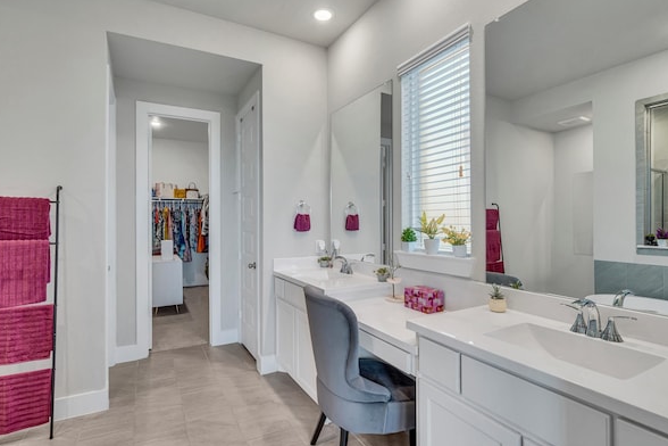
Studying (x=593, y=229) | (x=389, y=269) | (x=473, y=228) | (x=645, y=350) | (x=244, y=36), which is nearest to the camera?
(x=645, y=350)

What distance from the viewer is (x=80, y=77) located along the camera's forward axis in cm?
241

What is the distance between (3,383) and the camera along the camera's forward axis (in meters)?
2.06

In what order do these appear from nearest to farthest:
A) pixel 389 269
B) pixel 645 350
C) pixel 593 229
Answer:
pixel 645 350
pixel 593 229
pixel 389 269

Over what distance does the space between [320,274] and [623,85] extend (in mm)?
2198

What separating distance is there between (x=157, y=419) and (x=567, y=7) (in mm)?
3229

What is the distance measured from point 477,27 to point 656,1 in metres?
0.77

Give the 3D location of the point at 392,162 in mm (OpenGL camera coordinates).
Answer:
(421, 437, -2557)

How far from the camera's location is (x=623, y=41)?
1365 millimetres

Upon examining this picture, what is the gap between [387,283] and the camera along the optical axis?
2.49 m

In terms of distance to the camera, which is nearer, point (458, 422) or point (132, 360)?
point (458, 422)

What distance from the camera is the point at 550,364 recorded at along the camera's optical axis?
3.44 ft

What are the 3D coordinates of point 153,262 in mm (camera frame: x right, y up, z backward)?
(-2582, -564, -4995)

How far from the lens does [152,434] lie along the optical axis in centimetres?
217

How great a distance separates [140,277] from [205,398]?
146 cm

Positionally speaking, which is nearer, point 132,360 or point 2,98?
point 2,98

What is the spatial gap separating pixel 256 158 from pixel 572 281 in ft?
8.52

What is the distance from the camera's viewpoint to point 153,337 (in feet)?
13.1

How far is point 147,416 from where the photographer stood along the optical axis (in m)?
2.37

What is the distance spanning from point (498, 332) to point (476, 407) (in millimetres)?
313

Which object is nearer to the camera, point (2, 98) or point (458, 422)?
point (458, 422)

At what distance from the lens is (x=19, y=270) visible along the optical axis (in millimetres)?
2080

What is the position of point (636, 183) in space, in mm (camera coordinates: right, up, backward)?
(1116, 144, -1320)
